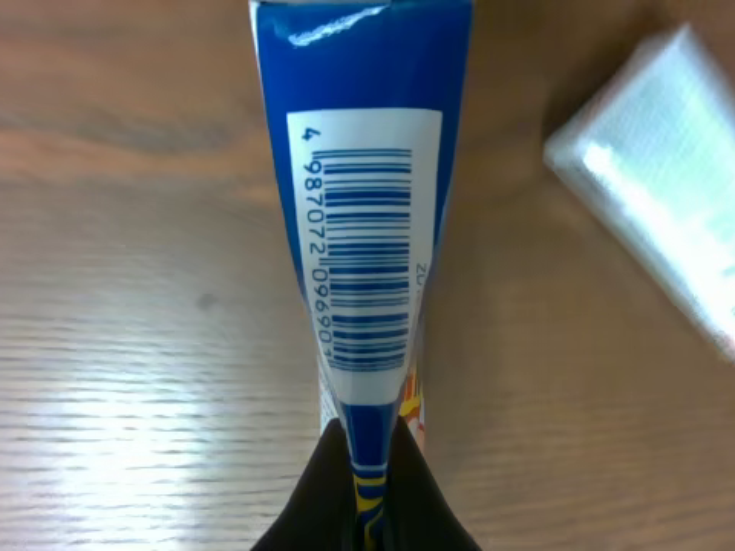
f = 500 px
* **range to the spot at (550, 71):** 18.0 centimetres
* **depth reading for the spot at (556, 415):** 20.5 centimetres
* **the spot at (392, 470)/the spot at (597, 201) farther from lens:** the spot at (597, 201)
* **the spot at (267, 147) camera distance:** 17.2 centimetres
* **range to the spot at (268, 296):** 18.1 centimetres
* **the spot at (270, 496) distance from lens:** 19.5 centimetres
